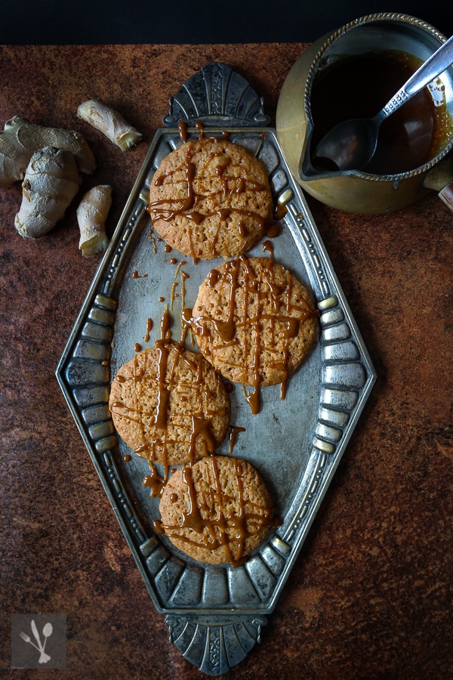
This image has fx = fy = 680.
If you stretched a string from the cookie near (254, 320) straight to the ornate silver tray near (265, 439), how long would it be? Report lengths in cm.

Around 7.0cm.

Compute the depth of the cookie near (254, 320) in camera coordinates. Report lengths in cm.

Around 38.1cm.

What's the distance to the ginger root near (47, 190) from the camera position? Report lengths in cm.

Around 38.0cm.

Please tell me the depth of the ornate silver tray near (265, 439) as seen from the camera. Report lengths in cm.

Around 39.2cm.

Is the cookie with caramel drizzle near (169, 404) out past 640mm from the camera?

No.

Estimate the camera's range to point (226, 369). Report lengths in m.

Around 0.386m.

